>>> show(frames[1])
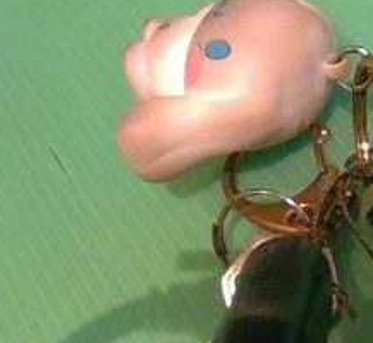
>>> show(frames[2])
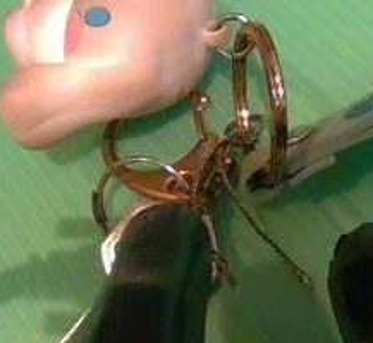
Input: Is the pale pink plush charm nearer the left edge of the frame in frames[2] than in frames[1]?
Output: yes
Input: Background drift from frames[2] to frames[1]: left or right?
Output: right
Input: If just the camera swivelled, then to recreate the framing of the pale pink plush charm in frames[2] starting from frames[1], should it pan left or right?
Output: right
